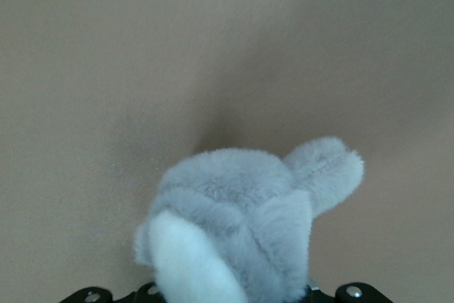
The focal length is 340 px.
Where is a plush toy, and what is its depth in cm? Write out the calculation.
Pixel: (224, 235)
Edge pixels: (159, 193), (307, 266)
Size in the image = √((307 − 159)² + (266 − 193)²) = 165 px
Physical size ≈ 5.8 cm
Distance = focal length × physical size ÷ size in the image = 340 × 5.8 ÷ 165 = 12.0 cm
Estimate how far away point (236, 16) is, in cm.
17.0
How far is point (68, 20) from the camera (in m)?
0.168
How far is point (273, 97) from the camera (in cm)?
18.0
